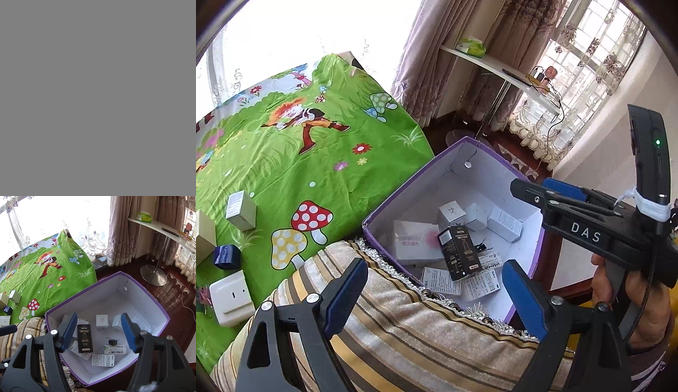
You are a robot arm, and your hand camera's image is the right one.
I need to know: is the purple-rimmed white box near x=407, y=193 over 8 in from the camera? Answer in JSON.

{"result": true}

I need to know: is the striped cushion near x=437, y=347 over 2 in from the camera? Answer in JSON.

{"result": true}

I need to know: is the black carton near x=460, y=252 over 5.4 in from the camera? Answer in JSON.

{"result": true}

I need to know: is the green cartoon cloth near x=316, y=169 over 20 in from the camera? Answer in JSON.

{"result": false}

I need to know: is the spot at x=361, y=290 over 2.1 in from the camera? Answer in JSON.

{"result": true}

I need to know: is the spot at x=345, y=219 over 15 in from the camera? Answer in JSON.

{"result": false}

